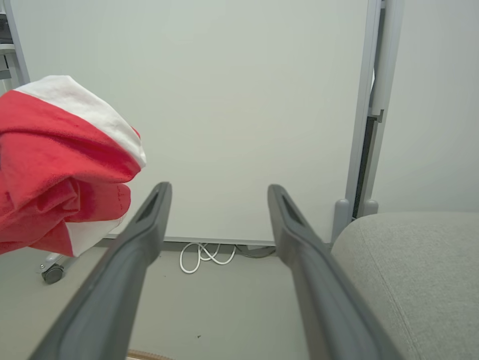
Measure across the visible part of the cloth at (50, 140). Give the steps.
Physical span ≈ 13.0 cm
Edges: (45, 77), (61, 253)
Span in the image = √((61 − 45)² + (253 − 77)²) = 177 px
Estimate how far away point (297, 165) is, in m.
0.717
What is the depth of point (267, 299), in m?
0.713
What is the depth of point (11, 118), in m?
0.148
